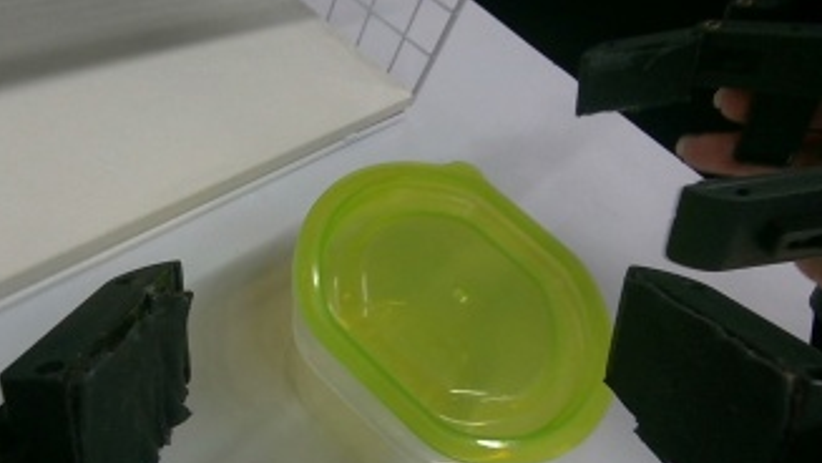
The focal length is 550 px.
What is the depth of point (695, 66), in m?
0.19
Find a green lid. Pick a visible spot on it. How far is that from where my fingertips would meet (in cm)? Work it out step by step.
Where the fingertips would meet: at (396, 313), depth ≈ 11.4 cm
Green lid: at (451, 303), depth ≈ 16.7 cm
Forward = object depth - fingertip depth = 16.7 - 11.4 = 5.3 cm
Right of the fingertips ≈ 2.1 cm
Down from the fingertips ≈ 0.0 cm
Distance = √(forward² + right² + down²) = √(5.3² + 2.1² + 0.0²) = 5.7 cm
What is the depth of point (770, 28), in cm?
17.6
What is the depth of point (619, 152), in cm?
39.6
